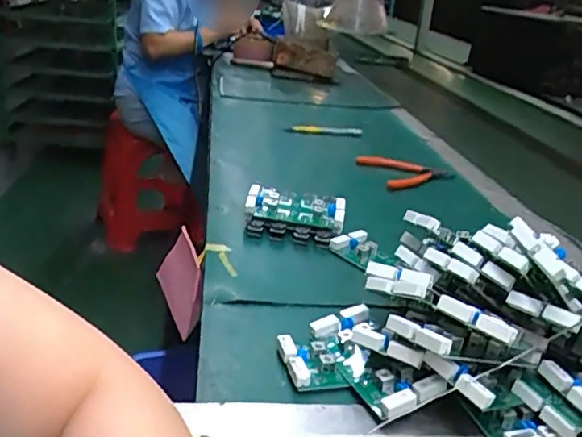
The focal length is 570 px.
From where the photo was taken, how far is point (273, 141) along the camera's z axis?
1.045 meters

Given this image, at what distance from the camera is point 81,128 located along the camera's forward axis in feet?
8.953

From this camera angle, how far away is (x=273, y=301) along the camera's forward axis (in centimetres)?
50.5

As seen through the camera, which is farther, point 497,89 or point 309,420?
point 497,89

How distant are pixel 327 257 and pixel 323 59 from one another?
122.1cm

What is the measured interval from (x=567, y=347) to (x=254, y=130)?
77.2 centimetres

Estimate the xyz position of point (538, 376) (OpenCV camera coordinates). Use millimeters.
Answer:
(174, 111, 401)

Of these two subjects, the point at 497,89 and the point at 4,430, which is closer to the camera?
the point at 4,430

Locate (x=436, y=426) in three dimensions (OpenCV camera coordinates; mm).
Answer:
(97, 138, 380)

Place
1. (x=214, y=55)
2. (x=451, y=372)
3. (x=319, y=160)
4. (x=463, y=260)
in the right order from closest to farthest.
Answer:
1. (x=451, y=372)
2. (x=463, y=260)
3. (x=319, y=160)
4. (x=214, y=55)

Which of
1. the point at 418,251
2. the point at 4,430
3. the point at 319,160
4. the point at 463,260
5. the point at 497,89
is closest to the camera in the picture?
the point at 4,430

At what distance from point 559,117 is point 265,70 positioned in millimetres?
925

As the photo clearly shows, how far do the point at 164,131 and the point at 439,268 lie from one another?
1.566 metres

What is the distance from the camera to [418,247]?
19.05 inches

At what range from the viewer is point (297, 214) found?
2.111 feet

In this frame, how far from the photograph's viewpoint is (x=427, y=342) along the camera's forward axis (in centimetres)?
36.0

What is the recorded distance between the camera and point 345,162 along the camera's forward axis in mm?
999

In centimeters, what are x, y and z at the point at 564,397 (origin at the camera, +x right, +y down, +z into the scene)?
(18.3, 11.9, 38.0)

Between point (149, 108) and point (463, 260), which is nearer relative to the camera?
point (463, 260)

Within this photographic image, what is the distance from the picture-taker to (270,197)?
64.9 centimetres

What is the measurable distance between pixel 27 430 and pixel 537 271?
327mm

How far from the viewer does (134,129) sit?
2.076 m

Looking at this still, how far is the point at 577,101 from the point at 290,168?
127.6 centimetres
